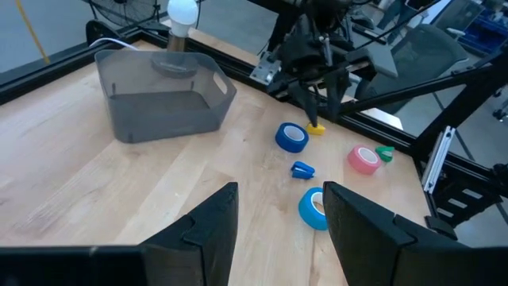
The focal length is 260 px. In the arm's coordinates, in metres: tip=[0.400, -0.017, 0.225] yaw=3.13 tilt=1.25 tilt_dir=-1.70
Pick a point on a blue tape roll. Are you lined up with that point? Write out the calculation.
Blue tape roll: at (313, 217)
Where the gripper would land, going straight down: below the picture
Error right in the picture ≈ 0.145 m
Error up in the picture ≈ 0.151 m
Picture right, in the arm's axes = (cos(yaw), sin(yaw)) = (cos(3.13), sin(3.13)) = (-1.000, 0.012)
Picture up, in the arm's axes = (-sin(yaw), cos(yaw)) = (-0.012, -1.000)
Move = error right * picture right + error up * picture up = 0.145 * (-1.000, 0.012) + 0.151 * (-0.012, -1.000) = (-0.147, -0.149) m
Goal = tip + move = (0.400, -0.017) + (-0.147, -0.149) = (0.253, -0.166) m
Distance to move = sqrt((-0.147)^2 + (-0.149)^2) = 0.209 m
Lined up (within 0.02 m)? 0.209 >= 0.02, so no
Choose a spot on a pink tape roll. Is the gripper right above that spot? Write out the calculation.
Pink tape roll: at (363, 160)
Where the gripper would land, going straight down: below the picture
Error right in the picture ≈ 0.274 m
Error up in the picture ≈ 0.298 m
Picture right, in the arm's axes = (cos(yaw), sin(yaw)) = (cos(3.13), sin(3.13)) = (-1.000, 0.012)
Picture up, in the arm's axes = (-sin(yaw), cos(yaw)) = (-0.012, -1.000)
Move = error right * picture right + error up * picture up = 0.274 * (-1.000, 0.012) + 0.298 * (-0.012, -1.000) = (-0.278, -0.295) m
Goal = tip + move = (0.400, -0.017) + (-0.278, -0.295) = (0.122, -0.312) m
Distance to move = sqrt((-0.278)^2 + (-0.295)^2) = 0.405 m
Lined up (within 0.02 m)? 0.405 >= 0.02, so no
